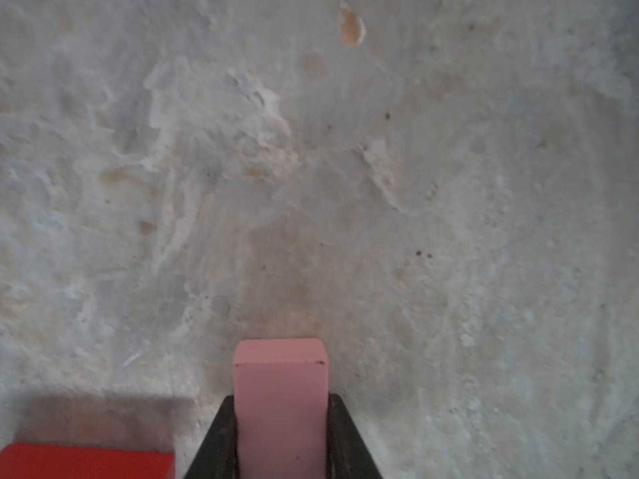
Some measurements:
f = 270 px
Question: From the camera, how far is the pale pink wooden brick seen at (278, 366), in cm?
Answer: around 7.9 centimetres

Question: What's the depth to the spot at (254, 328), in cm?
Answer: around 9.2 centimetres

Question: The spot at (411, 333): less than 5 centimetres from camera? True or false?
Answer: false

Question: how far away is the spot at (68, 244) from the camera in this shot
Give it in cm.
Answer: around 7.9 centimetres

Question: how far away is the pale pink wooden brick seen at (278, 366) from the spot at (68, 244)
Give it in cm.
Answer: around 7.9 centimetres

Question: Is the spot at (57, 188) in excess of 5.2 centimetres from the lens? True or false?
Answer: true

